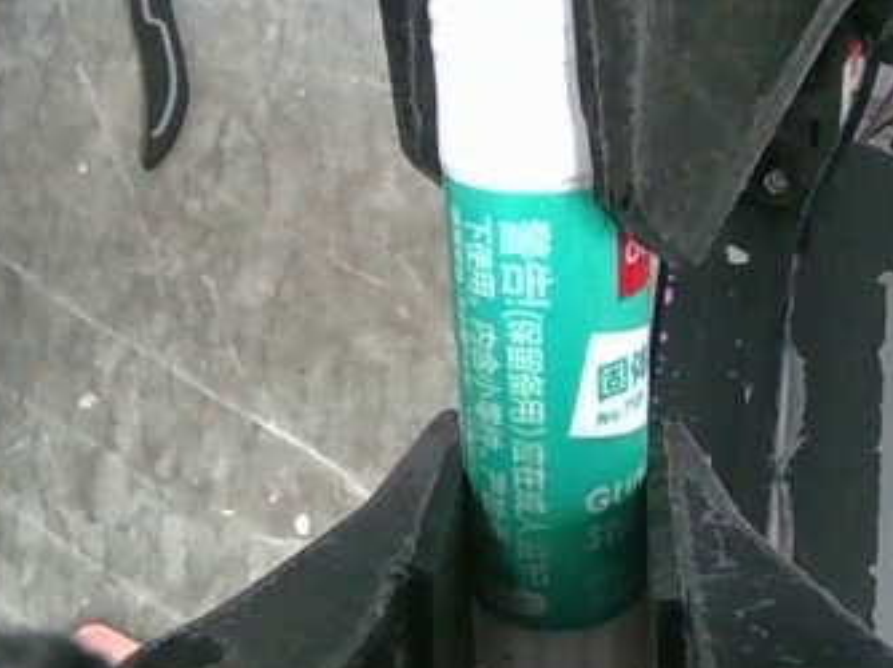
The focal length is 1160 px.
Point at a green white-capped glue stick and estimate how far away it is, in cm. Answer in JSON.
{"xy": [552, 276], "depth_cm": 10.3}
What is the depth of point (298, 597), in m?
0.09
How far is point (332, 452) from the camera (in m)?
0.47
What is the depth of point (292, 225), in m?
0.49
